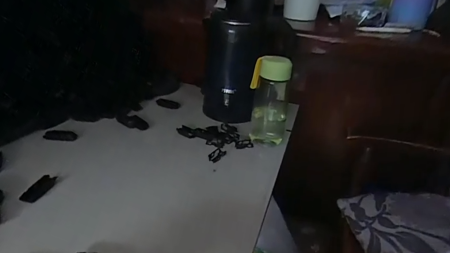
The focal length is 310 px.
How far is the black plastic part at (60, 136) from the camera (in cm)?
67.2
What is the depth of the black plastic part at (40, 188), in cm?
51.7
